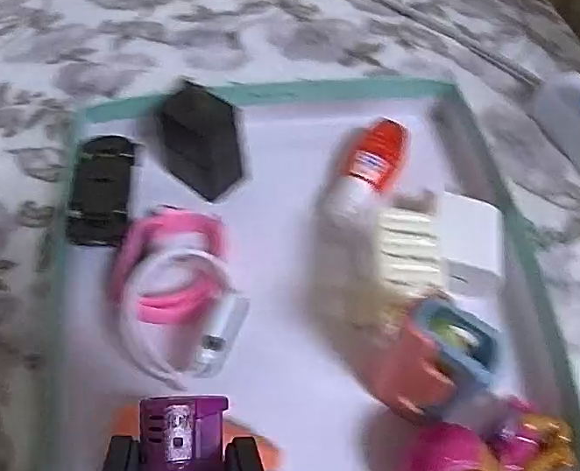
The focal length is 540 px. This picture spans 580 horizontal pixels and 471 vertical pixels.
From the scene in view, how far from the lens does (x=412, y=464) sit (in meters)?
0.189

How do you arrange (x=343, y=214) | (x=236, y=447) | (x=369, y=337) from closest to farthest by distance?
(x=236, y=447) < (x=369, y=337) < (x=343, y=214)

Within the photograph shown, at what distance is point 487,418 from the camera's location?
22.7cm

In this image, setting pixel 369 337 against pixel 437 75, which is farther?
pixel 437 75

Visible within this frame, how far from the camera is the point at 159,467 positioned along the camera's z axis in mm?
106

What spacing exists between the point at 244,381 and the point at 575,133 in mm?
265

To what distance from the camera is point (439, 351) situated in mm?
176

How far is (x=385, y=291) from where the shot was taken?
21.3 centimetres

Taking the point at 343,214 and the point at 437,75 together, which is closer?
the point at 343,214

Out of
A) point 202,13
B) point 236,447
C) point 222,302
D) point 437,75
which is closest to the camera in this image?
point 236,447

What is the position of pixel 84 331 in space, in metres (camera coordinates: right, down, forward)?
(-0.098, 0.045, 0.242)

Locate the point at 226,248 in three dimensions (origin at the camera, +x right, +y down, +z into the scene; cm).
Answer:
(-3.2, 0.6, 26.9)

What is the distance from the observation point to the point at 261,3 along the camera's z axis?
41.1cm

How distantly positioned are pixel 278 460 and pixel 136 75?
269 mm

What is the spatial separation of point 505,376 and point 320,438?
0.315 feet

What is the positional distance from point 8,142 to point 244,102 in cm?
15.8

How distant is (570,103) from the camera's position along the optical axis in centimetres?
32.0

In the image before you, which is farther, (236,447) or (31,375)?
(31,375)

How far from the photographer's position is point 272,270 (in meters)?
0.266

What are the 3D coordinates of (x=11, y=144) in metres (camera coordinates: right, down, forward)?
(-0.179, -0.065, 0.319)

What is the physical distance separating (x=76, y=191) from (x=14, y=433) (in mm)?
126

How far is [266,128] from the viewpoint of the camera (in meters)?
0.323

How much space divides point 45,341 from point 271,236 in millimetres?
126
